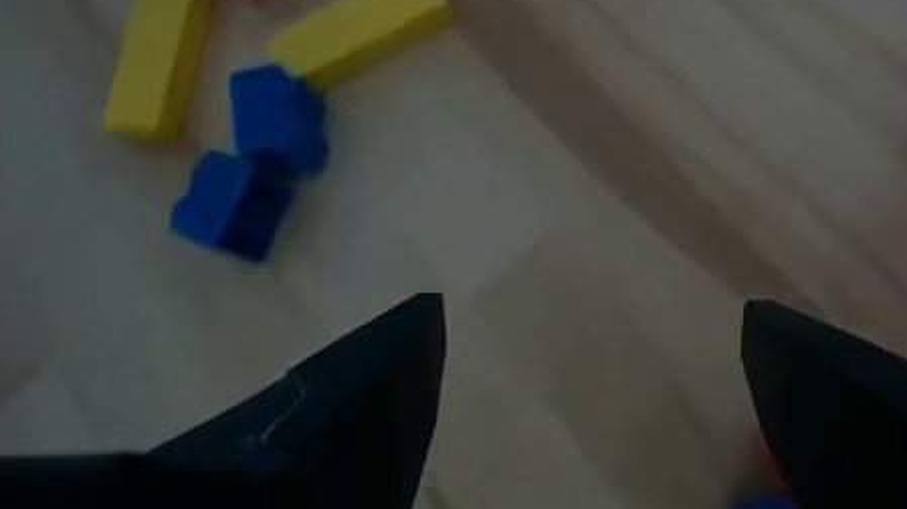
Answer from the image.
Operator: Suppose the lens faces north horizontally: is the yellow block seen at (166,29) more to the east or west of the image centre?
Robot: West.
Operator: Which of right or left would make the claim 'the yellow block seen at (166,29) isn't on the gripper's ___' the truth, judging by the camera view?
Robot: Right.
